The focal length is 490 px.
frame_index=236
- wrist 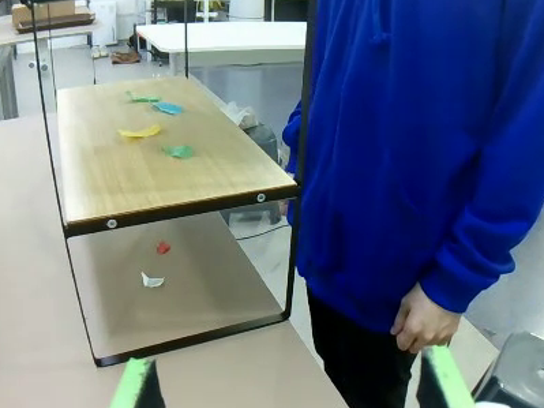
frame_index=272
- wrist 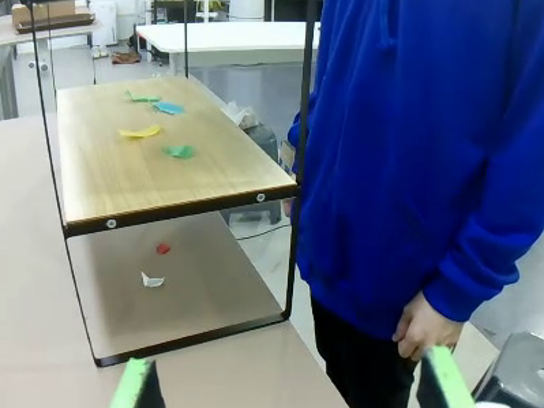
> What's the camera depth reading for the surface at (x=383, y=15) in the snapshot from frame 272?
Approx. 48.5 centimeters
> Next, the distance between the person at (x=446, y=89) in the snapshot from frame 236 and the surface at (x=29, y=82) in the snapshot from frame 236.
Approx. 383.8 centimeters
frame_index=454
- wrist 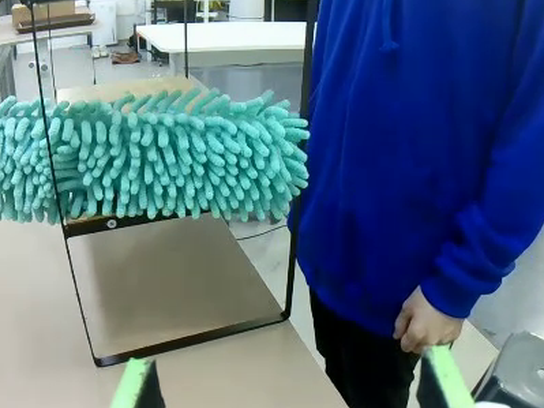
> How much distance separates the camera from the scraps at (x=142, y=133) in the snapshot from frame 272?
Approx. 52.8 centimeters
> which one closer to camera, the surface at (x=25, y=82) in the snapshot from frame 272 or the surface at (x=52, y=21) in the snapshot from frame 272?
The surface at (x=52, y=21) in the snapshot from frame 272
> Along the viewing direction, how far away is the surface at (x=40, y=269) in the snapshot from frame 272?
Approx. 56.1 centimeters
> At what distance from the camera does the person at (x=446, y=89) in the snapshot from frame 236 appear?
Approx. 45.5 centimeters
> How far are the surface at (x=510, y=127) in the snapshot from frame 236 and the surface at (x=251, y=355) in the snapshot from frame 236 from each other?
Approx. 33.6 centimeters
